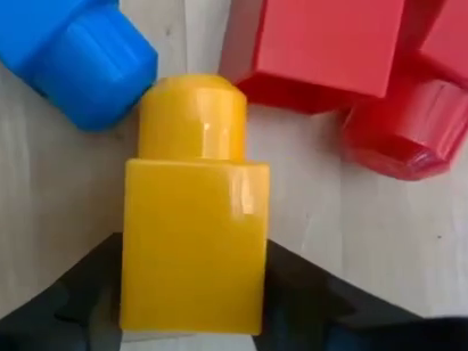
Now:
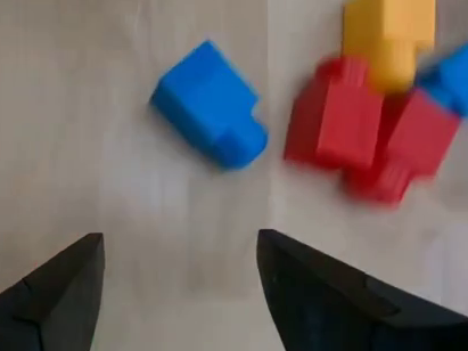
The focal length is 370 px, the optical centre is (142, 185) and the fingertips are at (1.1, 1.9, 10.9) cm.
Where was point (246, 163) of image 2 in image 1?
[118, 115]
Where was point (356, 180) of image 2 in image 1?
[353, 123]
